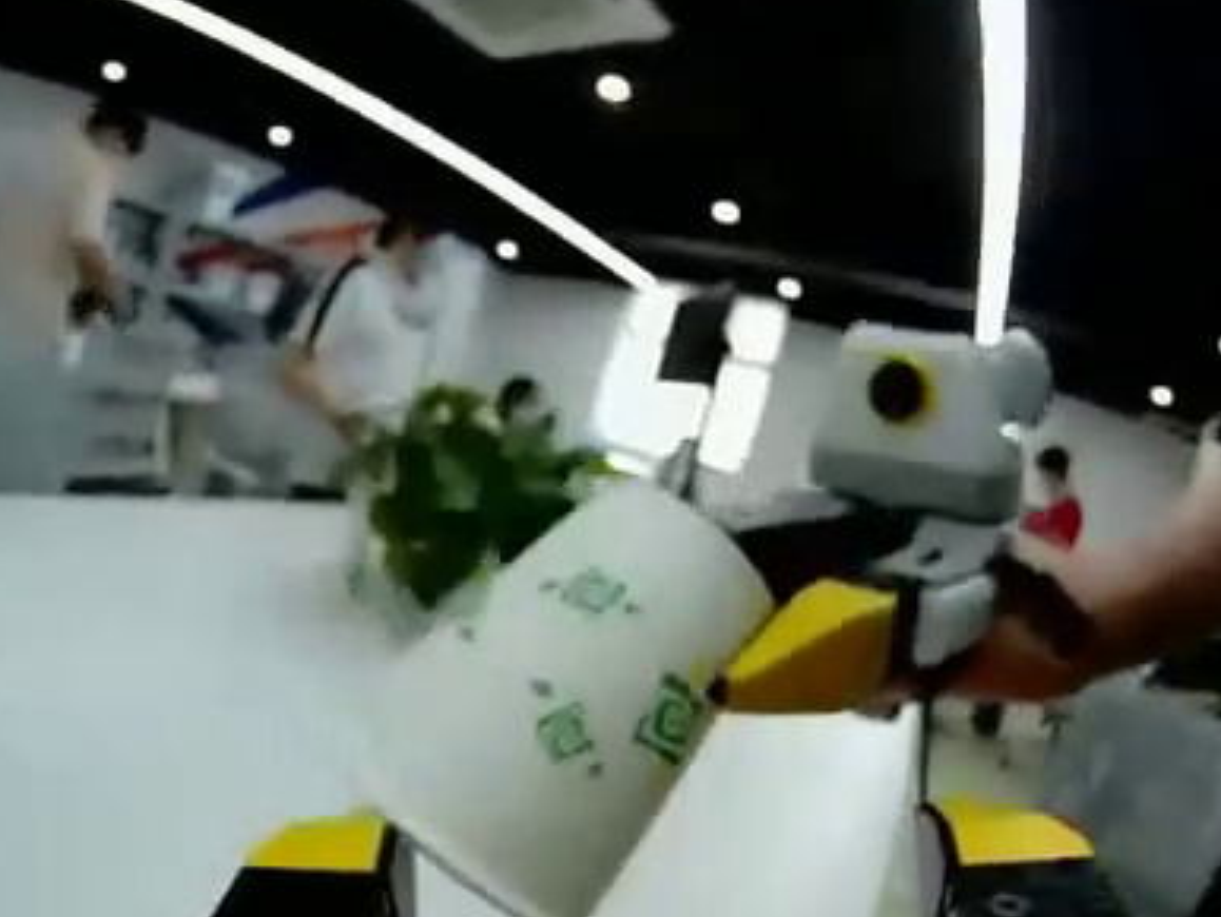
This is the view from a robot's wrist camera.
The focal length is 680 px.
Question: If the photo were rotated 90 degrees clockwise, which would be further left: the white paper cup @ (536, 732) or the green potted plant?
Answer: The white paper cup.

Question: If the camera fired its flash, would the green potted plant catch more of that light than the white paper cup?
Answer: No.

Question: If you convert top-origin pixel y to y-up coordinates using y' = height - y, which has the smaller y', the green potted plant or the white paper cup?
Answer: The white paper cup.

